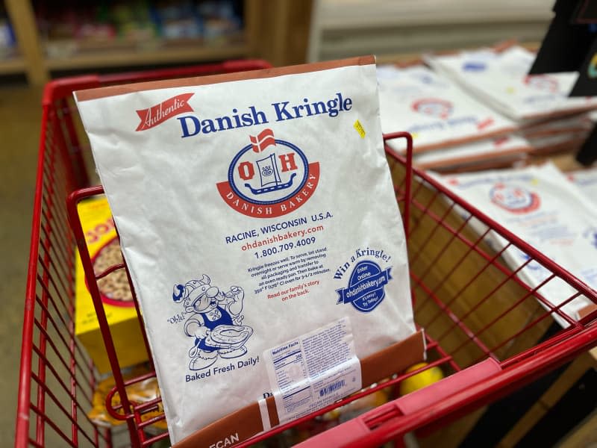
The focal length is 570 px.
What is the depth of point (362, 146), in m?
0.57
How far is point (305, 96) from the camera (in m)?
0.54
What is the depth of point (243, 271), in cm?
53.0
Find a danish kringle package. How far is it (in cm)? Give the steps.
Pixel: (433, 110)
Opposite edges: (379, 92), (507, 132)
Apparent span = sqrt((507 - 379)**2 + (132 - 92)**2) = 134 px
True span ~ 22.0 cm
Depth = focal length * true span / apparent span = 570 * 22.0 / 134 = 93.6 cm
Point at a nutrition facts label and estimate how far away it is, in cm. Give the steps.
Pixel: (313, 369)
Opposite edges: (275, 401), (352, 338)
Apparent span = sqrt((352 - 275)**2 + (401 - 338)**2) = 99 px
True span ~ 9.9 cm
Depth = focal length * true span / apparent span = 570 * 9.9 / 99 = 57.0 cm
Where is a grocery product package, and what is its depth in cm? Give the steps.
Pixel: (109, 292)
Opposite edges: (92, 198), (109, 369)
Apparent span = sqrt((109 - 92)**2 + (369 - 198)**2) = 172 px
True span ~ 19.7 cm
Depth = focal length * true span / apparent span = 570 * 19.7 / 172 = 65.3 cm
